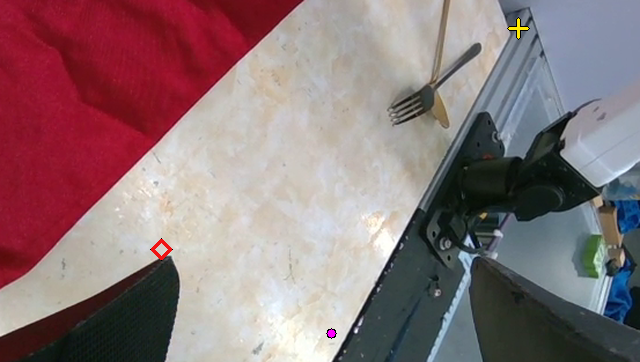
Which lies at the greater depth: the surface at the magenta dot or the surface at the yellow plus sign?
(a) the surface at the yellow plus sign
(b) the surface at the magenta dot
a
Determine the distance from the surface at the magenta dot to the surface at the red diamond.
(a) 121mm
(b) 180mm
b
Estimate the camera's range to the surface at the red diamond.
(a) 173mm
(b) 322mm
b
